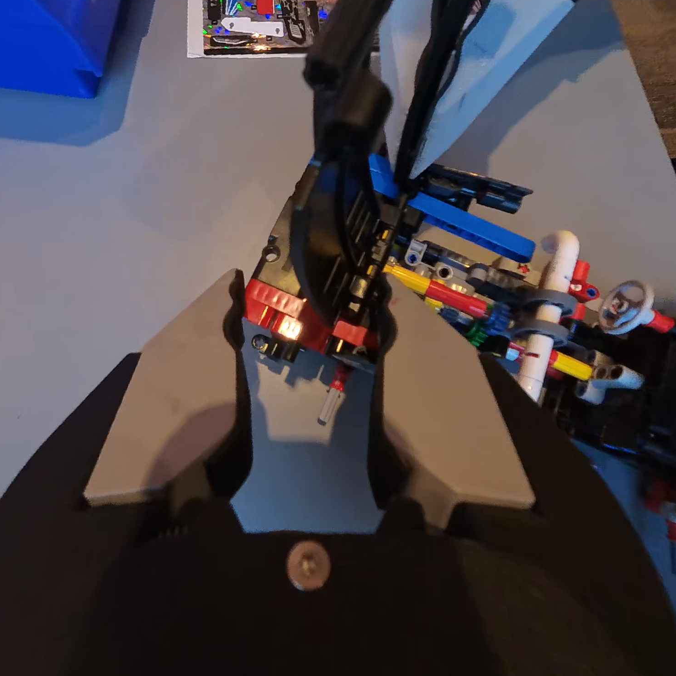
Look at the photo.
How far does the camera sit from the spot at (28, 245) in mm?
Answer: 176mm
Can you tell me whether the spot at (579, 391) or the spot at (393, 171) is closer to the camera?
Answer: the spot at (393, 171)
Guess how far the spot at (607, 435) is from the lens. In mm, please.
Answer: 165mm
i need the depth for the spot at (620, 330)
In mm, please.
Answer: 154mm
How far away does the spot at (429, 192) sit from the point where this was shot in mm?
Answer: 155mm
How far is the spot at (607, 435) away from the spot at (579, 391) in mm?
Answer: 20mm
